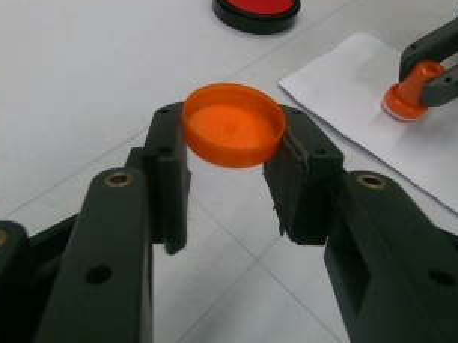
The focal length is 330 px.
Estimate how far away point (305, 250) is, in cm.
15.5
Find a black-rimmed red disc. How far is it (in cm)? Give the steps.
Position in the image: (256, 6)
Edges: (213, 8), (299, 8)
Size in the image = 299 - 213 = 86 px
Actual size ≈ 6.6 cm
Depth = focal length × actual size / size in the image = 330 × 6.6 / 86 = 25.3 cm
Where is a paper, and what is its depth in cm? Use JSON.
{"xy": [457, 151], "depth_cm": 19.8}
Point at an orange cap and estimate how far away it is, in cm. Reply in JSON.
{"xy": [403, 107], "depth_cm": 20.3}
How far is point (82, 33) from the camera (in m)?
0.230
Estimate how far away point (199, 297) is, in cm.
13.9
